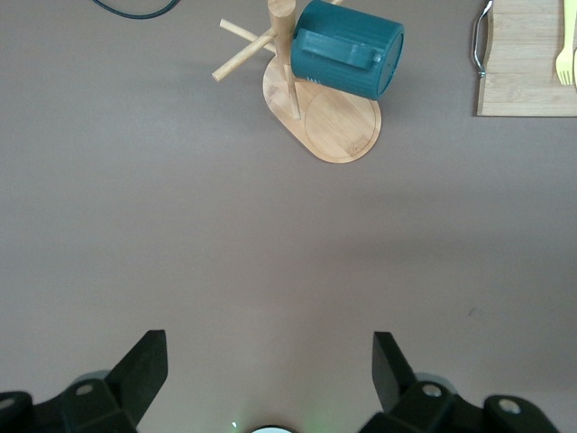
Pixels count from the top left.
**Question:** Give the two-axis move, ignoring depth, that centers the gripper on the cup at pixel (347,50). Use centimetres. Return JSON. Use signs: + is right and up.
**Answer:** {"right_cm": 6.4, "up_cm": 20.9}

**Question:** How much approach distance remains between the fingertips and the cup at pixel (347,50) (centimetres)? Return JSON.
**Answer:** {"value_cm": 18.9}

